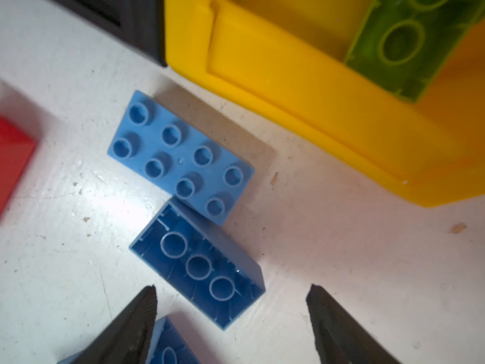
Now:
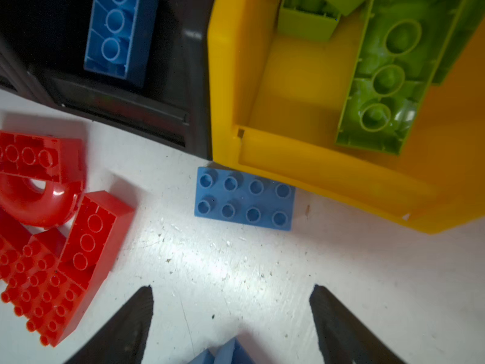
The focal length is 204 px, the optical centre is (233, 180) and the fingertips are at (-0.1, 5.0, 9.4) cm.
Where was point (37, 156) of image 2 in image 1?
out of view
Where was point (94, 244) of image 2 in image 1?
out of view
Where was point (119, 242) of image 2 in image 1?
[11, 187]
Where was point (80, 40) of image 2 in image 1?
out of view
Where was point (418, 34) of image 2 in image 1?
out of view
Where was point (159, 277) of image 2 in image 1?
[71, 239]
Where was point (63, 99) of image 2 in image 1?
out of view
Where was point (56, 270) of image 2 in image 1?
out of view
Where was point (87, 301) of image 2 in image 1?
out of view
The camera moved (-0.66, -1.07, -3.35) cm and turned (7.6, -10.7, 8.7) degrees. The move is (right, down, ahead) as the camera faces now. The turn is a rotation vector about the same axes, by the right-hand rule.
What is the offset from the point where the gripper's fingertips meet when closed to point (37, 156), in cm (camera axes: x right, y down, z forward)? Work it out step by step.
Match in image 1: out of view, so can't triangulate
Estimated depth ≈ 15.6 cm
Right of the camera = (x - centre x) * depth / focal length = (37 - 233) * 15.6 / 204 = -15.0 cm
Down from the camera = (y - centre y) * depth / focal length = (156 - 180) * 15.6 / 204 = -1.8 cm
Offset = (right, down, depth) - fingertips = (-15.0, -1.8, 15.6) - (-0.1, 5.0, 9.4) = (-14.9, -6.8, 6.2) cm
Between the fingers? no
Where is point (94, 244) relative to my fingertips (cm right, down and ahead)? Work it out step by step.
Match in image 1: out of view, so can't triangulate
Estimated depth ≈ 15.0 cm
Right of the camera ≈ -10.2 cm
Down from the camera ≈ 4.4 cm
Offset = (right, down, depth) - fingertips = (-10.2, 4.4, 15.0) - (-0.1, 5.0, 9.4) = (-10.1, -0.6, 5.6) cm
Between the fingers? no
